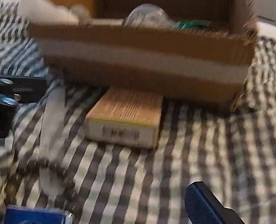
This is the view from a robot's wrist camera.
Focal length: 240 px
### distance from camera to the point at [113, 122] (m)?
approx. 0.225 meters

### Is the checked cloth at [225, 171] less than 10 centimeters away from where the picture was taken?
no

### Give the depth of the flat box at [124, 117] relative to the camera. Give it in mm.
approx. 230 millimeters

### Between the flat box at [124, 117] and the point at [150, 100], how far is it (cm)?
approx. 5.3 centimeters

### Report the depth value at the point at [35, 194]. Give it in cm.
approx. 18.9 centimeters

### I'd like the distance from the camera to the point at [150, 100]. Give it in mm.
approx. 272 millimeters

